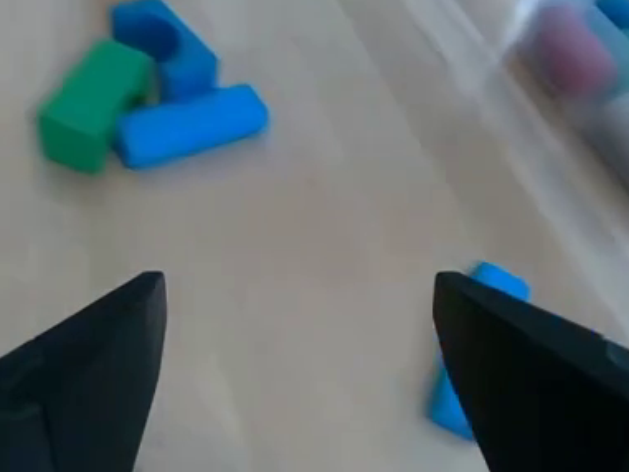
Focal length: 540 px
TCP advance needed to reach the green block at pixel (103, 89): 15.5 cm
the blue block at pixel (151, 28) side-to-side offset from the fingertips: left: 6.2 cm
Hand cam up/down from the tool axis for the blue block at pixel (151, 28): up
